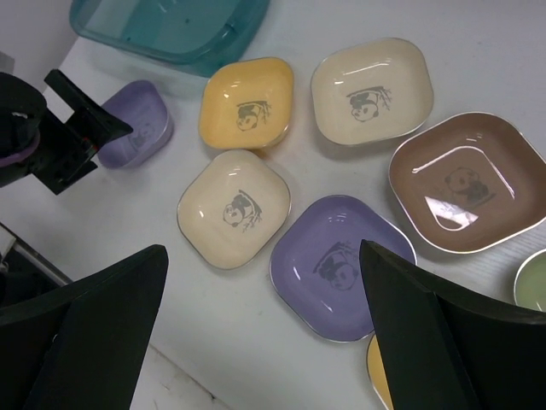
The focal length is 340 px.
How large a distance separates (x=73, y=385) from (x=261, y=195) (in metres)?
0.389

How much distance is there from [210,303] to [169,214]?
0.490ft

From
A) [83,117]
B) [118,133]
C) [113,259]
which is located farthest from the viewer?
[113,259]

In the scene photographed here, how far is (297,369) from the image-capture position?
1.273ft

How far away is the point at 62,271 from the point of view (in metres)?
0.544

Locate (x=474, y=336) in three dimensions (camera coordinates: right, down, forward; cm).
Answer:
(3.9, 2.5, 6.4)

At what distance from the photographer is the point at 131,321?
0.368 ft

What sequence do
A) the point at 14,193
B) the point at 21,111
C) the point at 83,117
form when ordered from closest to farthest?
the point at 21,111
the point at 83,117
the point at 14,193

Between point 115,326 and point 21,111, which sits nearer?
point 115,326

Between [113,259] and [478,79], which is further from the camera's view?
[113,259]

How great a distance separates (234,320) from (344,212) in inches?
7.65

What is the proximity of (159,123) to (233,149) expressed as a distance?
0.171 meters

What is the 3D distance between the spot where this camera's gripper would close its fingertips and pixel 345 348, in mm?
281

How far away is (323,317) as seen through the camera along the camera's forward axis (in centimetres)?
39.0

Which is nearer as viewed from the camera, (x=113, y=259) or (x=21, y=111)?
(x=21, y=111)

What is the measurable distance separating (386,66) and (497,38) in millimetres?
136

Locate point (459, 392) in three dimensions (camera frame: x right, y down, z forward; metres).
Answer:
(0.039, 0.039, 0.071)

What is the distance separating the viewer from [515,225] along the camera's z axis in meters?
0.343

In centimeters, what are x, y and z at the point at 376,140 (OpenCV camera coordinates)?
(12.3, -8.1, 40.5)

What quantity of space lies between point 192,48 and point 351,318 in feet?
1.670

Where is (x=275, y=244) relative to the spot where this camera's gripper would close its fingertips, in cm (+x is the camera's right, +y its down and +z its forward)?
(0.7, 2.5, 25.1)

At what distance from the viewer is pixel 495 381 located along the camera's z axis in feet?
0.198

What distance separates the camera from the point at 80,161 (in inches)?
16.43

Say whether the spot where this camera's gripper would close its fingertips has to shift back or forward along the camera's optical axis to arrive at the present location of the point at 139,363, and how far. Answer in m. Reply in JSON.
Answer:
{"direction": "back", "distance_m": 0.030}

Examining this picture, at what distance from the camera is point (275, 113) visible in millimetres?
493

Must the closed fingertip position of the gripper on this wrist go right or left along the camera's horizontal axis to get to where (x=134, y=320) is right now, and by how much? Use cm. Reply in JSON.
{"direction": "left", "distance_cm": 4.3}

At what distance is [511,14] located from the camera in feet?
1.392
